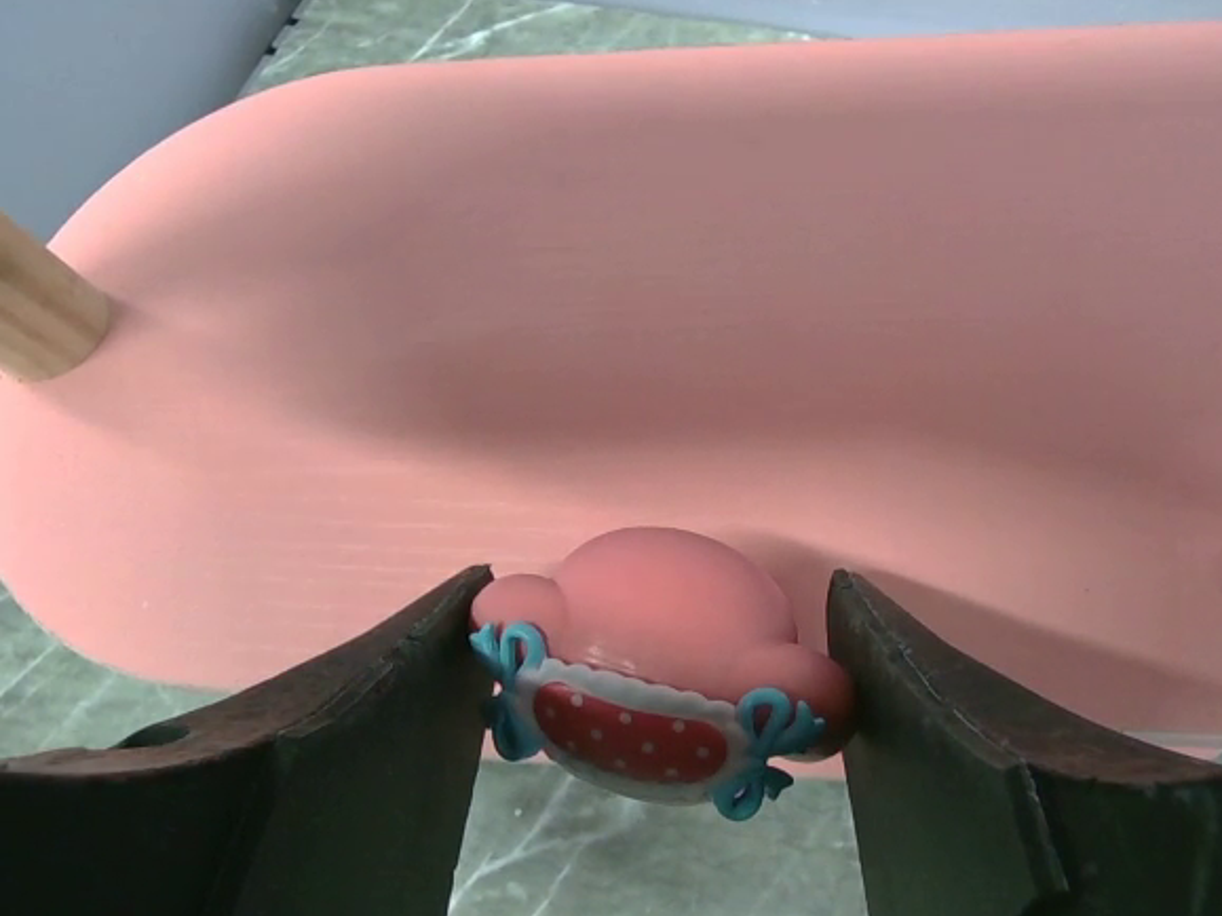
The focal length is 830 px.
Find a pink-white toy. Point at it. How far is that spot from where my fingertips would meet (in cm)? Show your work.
Where the fingertips would meet: pixel (661, 593), depth ≈ 14.9 cm
Pink-white toy: pixel (648, 663), depth ≈ 11.1 cm
Ahead = object depth - fingertip depth = 11.1 - 14.9 = -3.8 cm
Right of the fingertips ≈ 0.0 cm
Down from the fingertips ≈ 0.5 cm
Distance = sqrt(ahead^2 + right^2 + down^2) = sqrt((-3.8)^2 + 0.0^2 + 0.5^2) = 3.8 cm
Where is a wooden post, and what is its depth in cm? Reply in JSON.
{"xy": [53, 313], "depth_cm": 19.9}
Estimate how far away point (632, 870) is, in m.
0.326
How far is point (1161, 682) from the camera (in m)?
0.149
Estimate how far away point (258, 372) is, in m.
0.199
